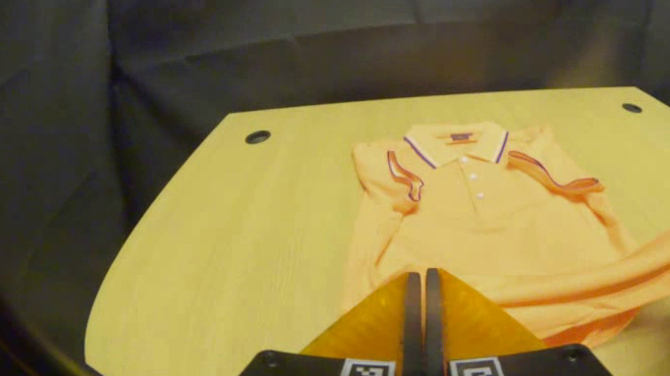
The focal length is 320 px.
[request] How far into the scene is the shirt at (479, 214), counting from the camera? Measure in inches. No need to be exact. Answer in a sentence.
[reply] The shirt at (479, 214) appears at a camera distance of 15 inches.
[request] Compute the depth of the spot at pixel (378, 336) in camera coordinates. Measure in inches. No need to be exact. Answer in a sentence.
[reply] The distance between the lens and the spot at pixel (378, 336) is 4 inches.
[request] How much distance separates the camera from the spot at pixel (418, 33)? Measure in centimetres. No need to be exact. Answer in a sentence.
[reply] The spot at pixel (418, 33) lies at roughly 64 centimetres from the camera.
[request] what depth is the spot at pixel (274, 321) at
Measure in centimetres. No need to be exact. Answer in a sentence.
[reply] From where the picture was taken, the spot at pixel (274, 321) is about 31 centimetres away.
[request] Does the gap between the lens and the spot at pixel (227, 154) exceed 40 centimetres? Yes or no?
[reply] Yes.
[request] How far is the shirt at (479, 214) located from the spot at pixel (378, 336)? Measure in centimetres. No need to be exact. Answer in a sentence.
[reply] The estimated distance from the spot at pixel (378, 336) to the shirt at (479, 214) is 32 centimetres.
